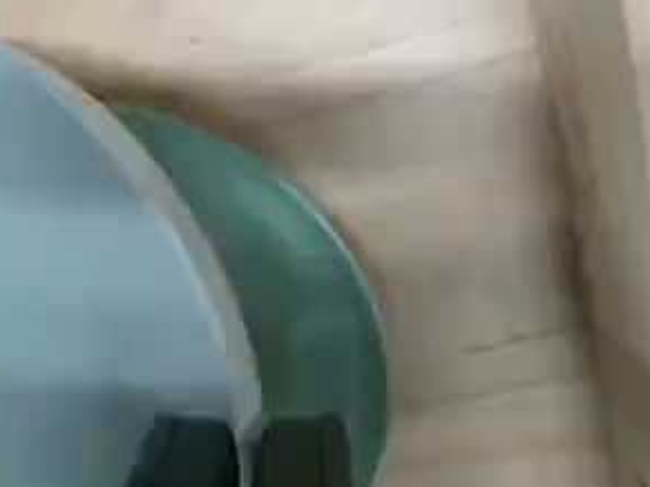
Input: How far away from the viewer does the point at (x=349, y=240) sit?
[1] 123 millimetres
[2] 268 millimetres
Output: [2]
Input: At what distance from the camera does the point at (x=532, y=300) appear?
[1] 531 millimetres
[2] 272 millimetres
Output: [2]
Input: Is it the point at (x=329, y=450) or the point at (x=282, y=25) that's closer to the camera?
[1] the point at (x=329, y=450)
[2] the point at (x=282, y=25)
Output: [1]
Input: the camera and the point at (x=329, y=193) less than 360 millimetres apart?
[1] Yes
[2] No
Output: [1]
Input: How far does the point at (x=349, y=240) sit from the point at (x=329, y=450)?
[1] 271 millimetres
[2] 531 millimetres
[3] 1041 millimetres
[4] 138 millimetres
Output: [4]
